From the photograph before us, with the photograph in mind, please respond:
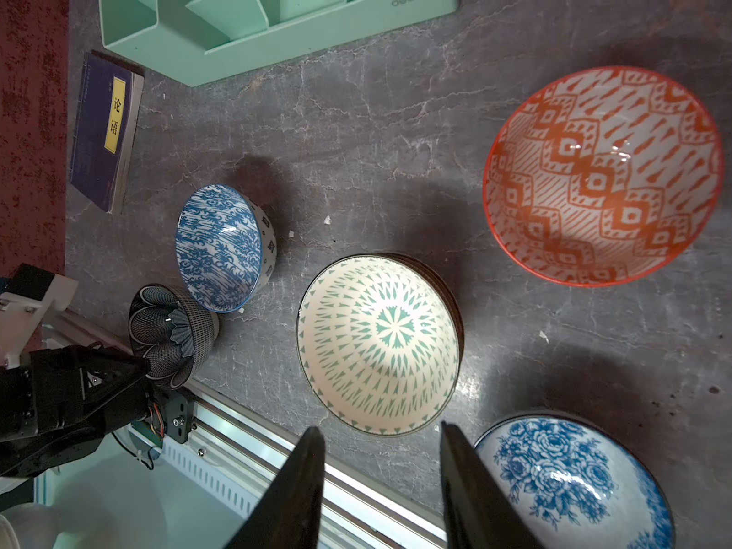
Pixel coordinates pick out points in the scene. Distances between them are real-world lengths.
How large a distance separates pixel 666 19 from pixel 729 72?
5.1 centimetres

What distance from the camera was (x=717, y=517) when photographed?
0.209m

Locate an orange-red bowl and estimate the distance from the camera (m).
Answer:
(605, 176), 0.207 m

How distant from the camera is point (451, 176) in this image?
0.261 meters

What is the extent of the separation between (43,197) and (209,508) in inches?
22.08

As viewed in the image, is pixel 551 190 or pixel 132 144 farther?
pixel 132 144

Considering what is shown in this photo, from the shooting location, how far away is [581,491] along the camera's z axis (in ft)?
0.766

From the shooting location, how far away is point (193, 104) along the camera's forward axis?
0.383 meters

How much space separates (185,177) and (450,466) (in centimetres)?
43.9

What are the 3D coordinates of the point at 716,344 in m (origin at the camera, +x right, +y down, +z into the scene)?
(0.237, 0.044, 0.199)

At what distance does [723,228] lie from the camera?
0.191 meters

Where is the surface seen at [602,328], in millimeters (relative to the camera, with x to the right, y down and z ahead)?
(179, 38, 226)

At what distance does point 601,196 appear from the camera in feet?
0.686

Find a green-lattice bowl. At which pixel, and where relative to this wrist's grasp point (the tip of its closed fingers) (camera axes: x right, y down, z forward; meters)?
(378, 343), offset (0.007, 0.004, 0.161)

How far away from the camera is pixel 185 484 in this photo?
45.6 centimetres

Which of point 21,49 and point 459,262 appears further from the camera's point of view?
point 21,49

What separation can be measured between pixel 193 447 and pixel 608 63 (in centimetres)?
59.3

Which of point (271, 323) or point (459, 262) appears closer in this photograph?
point (459, 262)

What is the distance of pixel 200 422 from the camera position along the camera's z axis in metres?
0.436
